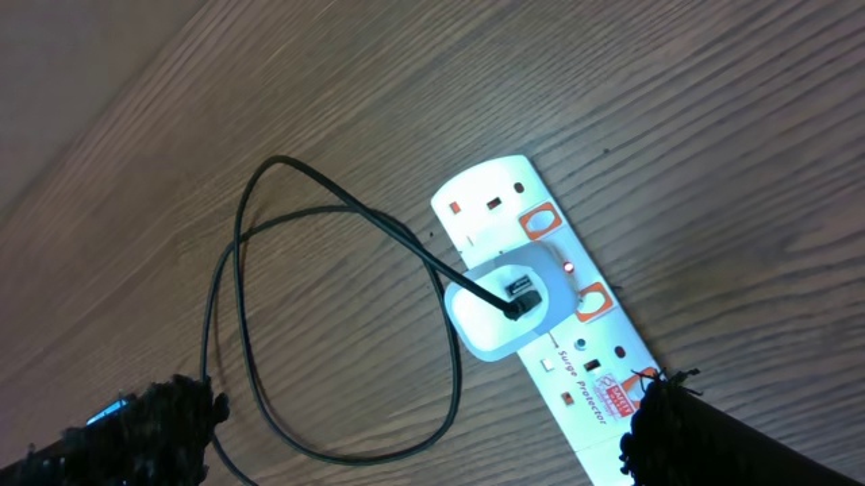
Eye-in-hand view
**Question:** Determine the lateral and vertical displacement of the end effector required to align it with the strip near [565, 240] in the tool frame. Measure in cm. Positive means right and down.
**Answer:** +8, +3

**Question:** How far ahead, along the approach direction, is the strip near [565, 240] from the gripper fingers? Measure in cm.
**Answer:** 16

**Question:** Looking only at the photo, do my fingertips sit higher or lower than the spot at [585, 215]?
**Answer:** lower

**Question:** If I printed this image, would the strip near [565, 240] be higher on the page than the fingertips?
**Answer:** yes

